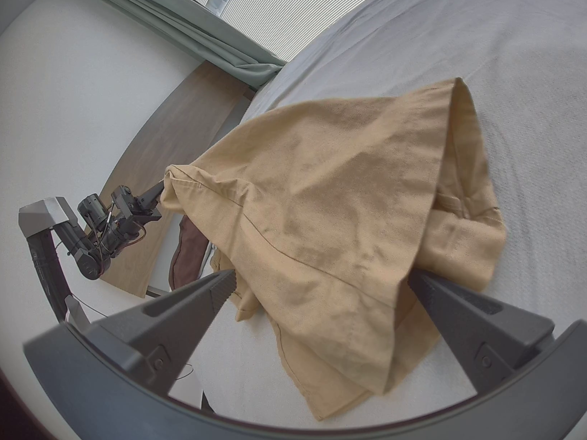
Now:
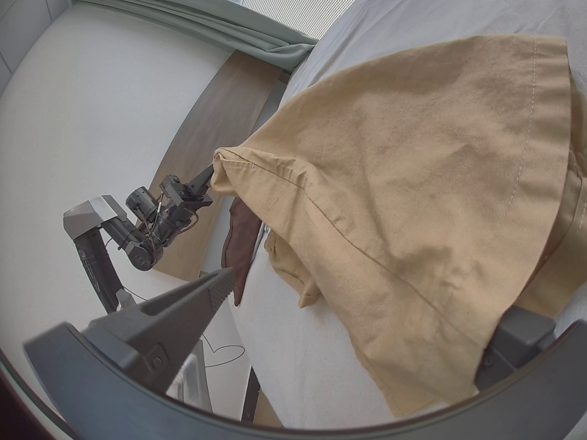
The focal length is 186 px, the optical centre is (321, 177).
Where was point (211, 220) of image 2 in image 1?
[160, 233]
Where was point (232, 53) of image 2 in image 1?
[202, 63]
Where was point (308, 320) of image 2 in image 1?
[245, 334]
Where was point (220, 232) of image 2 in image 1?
[170, 246]
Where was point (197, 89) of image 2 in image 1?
[161, 95]
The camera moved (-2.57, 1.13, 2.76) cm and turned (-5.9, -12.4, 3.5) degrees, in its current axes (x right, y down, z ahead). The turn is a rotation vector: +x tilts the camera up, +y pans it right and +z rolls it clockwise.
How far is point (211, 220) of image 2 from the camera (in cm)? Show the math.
In image 1: (160, 233)
Lens distortion: too large to triangulate
Depth ≈ 85.6 cm
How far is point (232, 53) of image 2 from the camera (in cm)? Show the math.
In image 1: (202, 63)
Lens distortion: too large to triangulate
Depth ≈ 112.6 cm
